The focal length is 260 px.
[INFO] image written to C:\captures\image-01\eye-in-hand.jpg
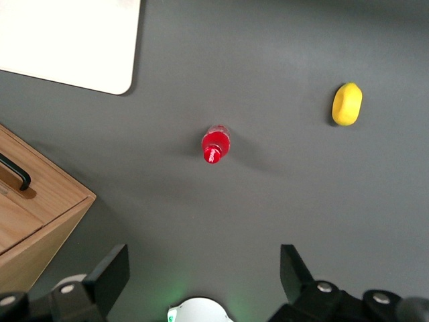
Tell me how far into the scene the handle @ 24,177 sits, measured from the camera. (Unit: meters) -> 0.492 m
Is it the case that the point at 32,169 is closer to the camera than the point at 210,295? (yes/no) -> yes
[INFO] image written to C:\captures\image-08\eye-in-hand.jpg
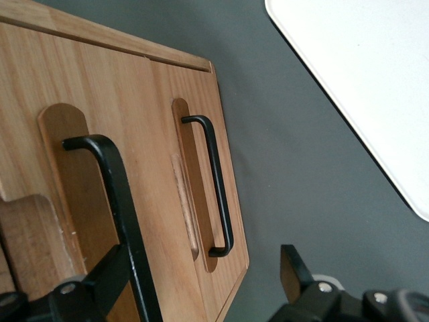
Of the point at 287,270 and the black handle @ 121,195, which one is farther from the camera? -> the black handle @ 121,195
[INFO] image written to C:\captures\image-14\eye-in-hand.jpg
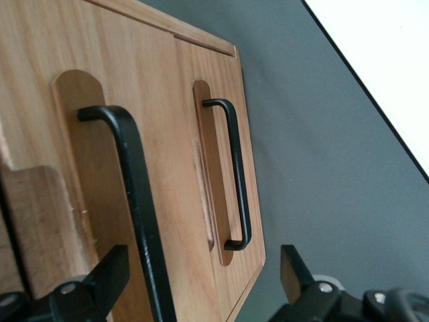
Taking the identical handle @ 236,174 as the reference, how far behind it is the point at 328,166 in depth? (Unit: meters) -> 0.078 m
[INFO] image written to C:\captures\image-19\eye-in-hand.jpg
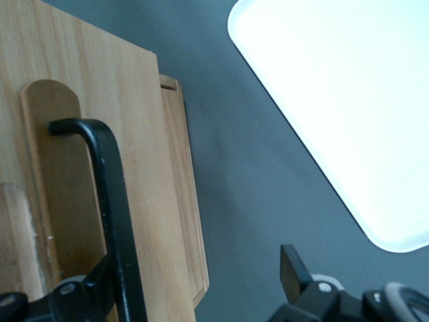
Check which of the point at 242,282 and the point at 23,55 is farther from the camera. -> the point at 242,282
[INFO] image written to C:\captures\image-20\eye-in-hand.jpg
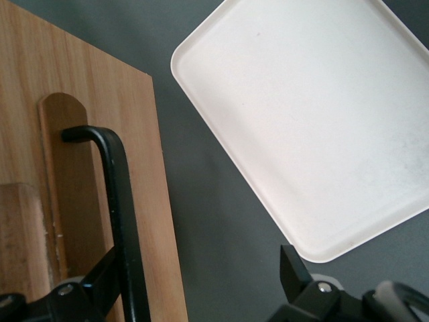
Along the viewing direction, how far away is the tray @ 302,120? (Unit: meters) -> 0.355 m
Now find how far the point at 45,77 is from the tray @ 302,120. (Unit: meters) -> 0.299 m
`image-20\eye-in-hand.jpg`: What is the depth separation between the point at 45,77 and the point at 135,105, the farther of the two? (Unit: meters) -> 0.079 m
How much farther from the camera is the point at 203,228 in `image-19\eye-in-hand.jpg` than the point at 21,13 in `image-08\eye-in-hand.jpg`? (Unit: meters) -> 0.281 m
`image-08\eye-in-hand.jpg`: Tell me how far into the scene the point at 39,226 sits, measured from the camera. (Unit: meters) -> 0.145 m
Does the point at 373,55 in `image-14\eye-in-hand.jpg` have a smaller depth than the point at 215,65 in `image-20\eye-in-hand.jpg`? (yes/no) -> yes
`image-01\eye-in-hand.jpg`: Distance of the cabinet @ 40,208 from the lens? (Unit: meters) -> 0.499 m
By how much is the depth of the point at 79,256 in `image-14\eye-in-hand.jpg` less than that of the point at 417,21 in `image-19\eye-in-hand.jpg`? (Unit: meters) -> 0.140 m
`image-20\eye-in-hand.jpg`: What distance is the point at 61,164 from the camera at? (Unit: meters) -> 0.141 m
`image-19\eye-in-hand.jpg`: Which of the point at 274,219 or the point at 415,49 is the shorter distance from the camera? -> the point at 415,49
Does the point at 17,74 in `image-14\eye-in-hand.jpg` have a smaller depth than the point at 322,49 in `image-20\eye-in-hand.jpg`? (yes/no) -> yes
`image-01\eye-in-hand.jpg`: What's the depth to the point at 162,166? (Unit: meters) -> 0.614 m
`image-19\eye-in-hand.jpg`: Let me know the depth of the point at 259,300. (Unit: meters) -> 0.403 m
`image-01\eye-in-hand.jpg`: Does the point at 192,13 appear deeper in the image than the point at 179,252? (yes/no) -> no
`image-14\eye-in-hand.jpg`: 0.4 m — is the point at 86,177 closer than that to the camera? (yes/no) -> yes
